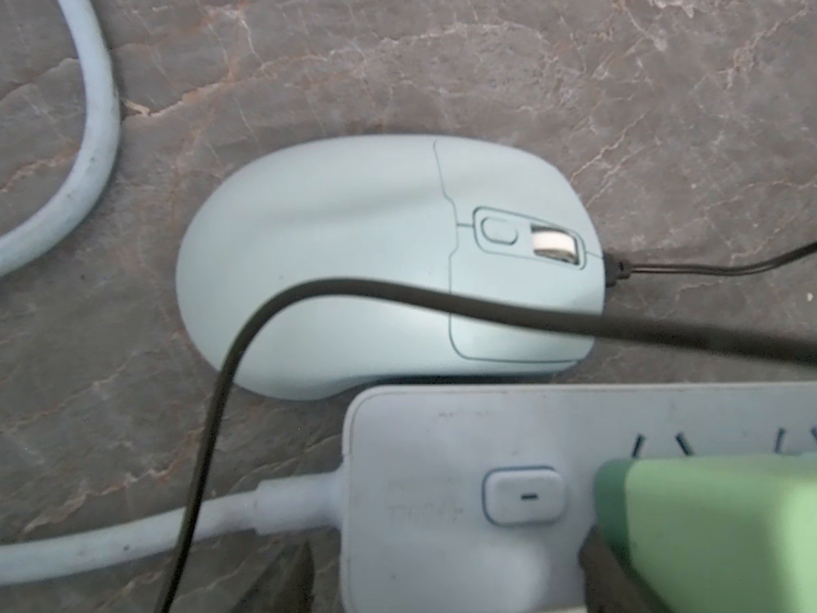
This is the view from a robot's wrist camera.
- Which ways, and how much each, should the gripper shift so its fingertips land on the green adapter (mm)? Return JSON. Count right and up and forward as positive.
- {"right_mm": 45, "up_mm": 34, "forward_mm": -23}
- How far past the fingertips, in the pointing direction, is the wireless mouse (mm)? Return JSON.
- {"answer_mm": 36}
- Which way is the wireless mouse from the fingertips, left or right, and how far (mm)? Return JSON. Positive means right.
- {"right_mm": 2}
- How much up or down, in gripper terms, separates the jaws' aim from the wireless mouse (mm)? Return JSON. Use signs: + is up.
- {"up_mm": 59}
